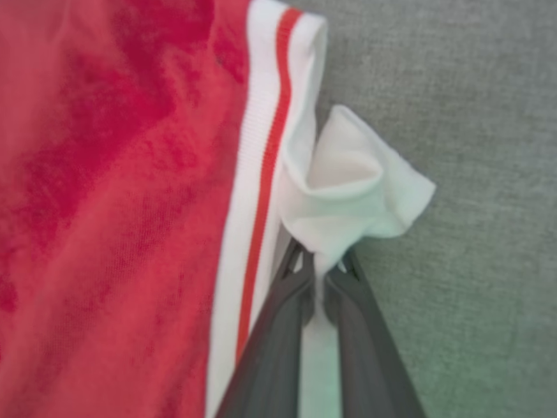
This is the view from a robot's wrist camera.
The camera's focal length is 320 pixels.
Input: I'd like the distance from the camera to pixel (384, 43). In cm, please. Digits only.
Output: 8.2
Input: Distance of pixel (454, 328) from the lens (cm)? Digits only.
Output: 8.5
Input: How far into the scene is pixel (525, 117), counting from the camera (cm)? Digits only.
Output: 7.5
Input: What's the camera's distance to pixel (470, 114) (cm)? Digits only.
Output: 7.8
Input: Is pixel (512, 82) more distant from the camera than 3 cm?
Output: yes
